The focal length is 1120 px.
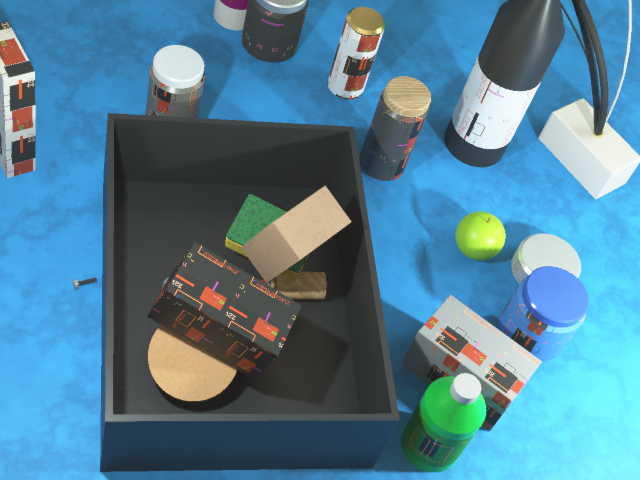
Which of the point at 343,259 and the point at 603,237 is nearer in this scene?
the point at 343,259

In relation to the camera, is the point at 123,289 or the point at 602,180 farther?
the point at 602,180

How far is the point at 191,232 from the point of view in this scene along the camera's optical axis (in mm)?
1391

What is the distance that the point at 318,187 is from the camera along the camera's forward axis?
147.1 centimetres

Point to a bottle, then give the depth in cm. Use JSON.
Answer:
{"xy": [444, 422], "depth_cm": 118.8}

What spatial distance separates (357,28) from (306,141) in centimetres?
18.9

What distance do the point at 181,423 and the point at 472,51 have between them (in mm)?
826

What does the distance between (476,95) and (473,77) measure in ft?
0.078

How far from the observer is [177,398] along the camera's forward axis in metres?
1.228

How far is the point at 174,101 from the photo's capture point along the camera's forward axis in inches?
54.13

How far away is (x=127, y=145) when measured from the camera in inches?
53.67

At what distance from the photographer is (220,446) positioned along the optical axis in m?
1.170

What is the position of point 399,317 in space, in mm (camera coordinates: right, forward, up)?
(98, 1383, -96)

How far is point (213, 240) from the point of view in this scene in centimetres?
139.1

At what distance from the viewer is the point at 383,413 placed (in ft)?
3.920

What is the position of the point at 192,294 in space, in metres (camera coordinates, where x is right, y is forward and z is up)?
(-0.133, 1.168, -0.057)

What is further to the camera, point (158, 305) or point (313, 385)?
point (313, 385)

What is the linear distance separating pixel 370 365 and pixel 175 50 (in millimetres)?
458
